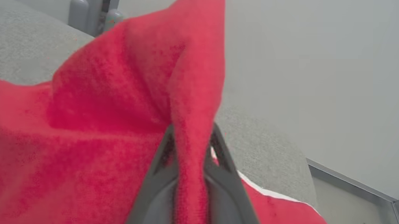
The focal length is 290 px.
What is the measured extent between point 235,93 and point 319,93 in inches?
7.31

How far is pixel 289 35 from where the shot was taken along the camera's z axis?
56.8 cm

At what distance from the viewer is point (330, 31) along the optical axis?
1.801ft

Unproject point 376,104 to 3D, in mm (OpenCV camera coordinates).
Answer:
(393, -18, 651)

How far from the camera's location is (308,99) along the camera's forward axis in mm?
670

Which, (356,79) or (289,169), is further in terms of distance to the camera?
(356,79)

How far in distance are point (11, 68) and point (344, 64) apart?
1.911 ft

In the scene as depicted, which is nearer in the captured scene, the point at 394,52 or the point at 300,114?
the point at 394,52

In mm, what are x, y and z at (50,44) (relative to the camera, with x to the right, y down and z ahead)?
(-162, -73, 297)

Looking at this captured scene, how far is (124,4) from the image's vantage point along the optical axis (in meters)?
0.570

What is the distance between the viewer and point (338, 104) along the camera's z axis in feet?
2.179

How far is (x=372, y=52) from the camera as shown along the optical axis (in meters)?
0.564

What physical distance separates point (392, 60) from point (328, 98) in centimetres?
14.6

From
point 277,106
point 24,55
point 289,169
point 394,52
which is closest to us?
point 24,55

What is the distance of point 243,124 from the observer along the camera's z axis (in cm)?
36.2

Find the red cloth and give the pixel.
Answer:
(50,162)

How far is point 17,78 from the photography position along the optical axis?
0.810 feet

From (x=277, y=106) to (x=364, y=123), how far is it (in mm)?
205
